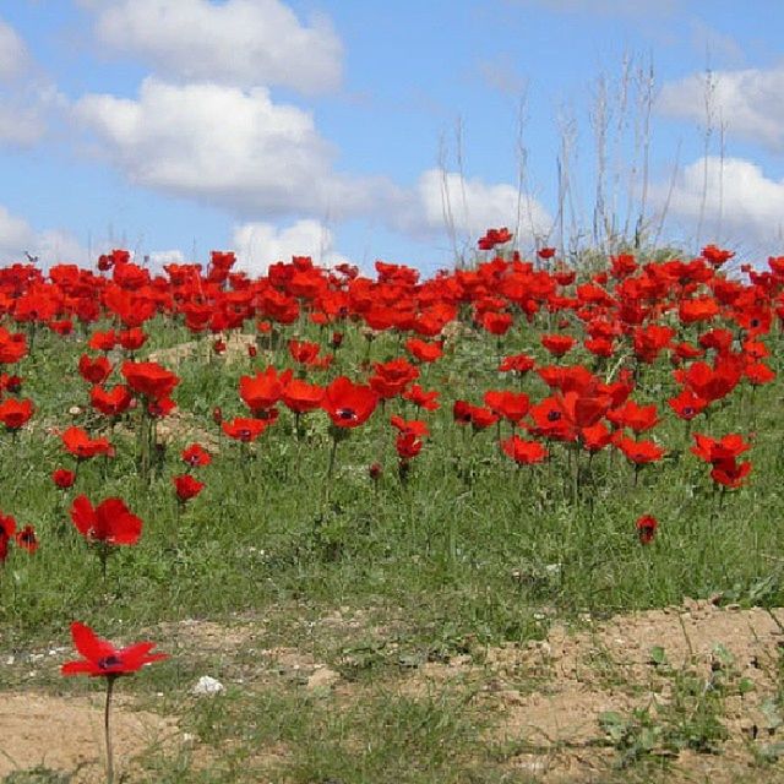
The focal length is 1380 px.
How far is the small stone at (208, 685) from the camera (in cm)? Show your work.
Edges: (192, 687), (224, 688)
Real span ≈ 10.0 cm
Span in pixels = √((224 − 192)² + (688 − 687)²) = 32 px
Distance = focal length × real span / span in pixels = 1380 × 10.0 / 32 = 431.2 cm
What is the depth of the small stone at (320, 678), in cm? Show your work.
Edges: (306, 680), (339, 676)
Real span ≈ 10.5 cm
Span in pixels = √((339 − 306)² + (680 − 676)²) = 33 px
Distance = focal length × real span / span in pixels = 1380 × 10.5 / 33 = 439.1 cm
